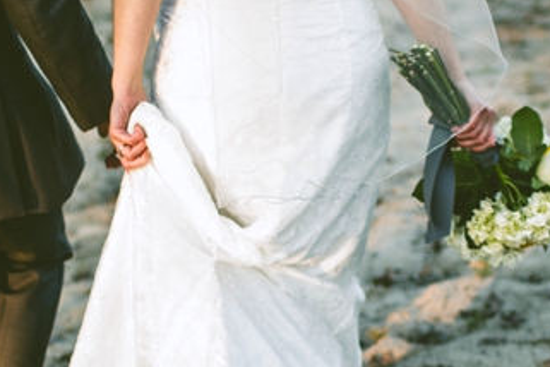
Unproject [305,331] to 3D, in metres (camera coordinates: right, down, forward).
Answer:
(0.09, 0.44, 2.32)

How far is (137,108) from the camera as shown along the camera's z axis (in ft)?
7.40

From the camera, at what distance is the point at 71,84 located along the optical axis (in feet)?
7.77

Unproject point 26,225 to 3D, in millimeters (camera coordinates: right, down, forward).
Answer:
(-774, 133, 2483)

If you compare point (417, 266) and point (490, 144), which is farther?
point (417, 266)

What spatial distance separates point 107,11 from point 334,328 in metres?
6.45

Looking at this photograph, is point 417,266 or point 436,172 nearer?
point 436,172

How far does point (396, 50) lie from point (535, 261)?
2.05 m

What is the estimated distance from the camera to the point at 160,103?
7.68 feet

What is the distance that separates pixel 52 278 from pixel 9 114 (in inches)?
22.4

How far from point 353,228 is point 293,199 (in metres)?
0.30

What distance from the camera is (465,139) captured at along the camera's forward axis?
94.6 inches

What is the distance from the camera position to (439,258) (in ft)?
14.3

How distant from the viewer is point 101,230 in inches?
200

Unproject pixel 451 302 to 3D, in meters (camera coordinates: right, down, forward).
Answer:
(0.87, 0.59, 3.87)

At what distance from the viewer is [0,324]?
8.33 ft

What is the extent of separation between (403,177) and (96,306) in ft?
11.4

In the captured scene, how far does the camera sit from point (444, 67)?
7.85 feet

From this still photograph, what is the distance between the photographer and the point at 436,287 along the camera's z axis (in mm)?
4030

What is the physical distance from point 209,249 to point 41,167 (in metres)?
0.62
